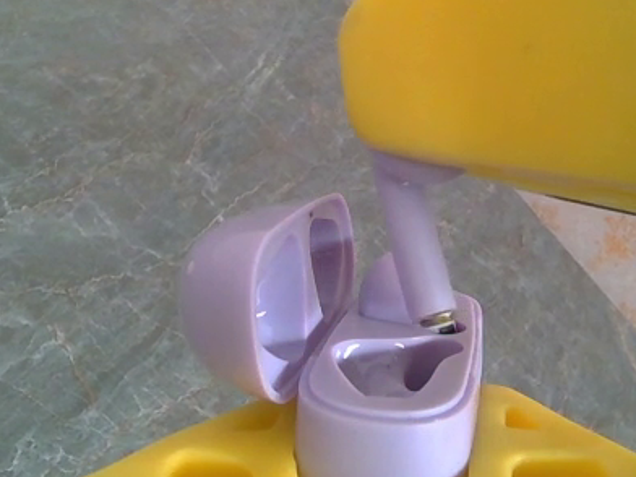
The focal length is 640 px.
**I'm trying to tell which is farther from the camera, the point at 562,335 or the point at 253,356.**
point at 562,335

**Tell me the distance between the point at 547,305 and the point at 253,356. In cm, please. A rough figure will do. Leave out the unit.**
51

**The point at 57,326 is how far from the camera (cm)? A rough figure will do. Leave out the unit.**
30

